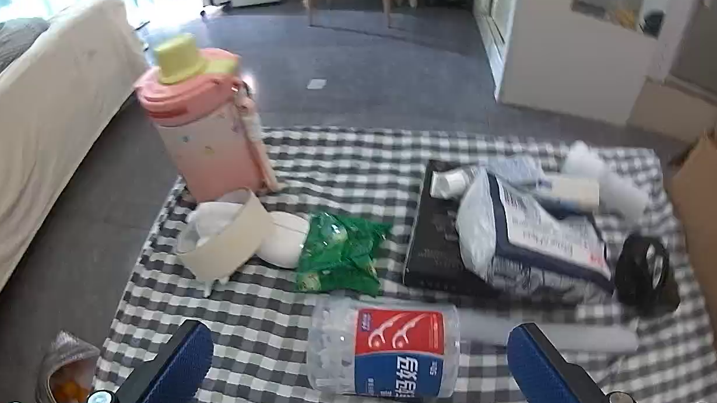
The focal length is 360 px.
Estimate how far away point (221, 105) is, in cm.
26.8
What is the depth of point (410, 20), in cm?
183.8
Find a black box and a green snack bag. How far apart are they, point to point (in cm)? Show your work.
Black box: at (432, 259), depth ≈ 27.2 cm
Green snack bag: at (338, 251), depth ≈ 27.4 cm
Offset in the image plane ≈ 7.2 cm
Depth offset = 27.4 - 27.2 = 0.2 cm
Total distance = √(offset in the image plane² + depth offset²) = √(7.2² + 0.2²) = 7.2 cm
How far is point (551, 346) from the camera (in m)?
0.090
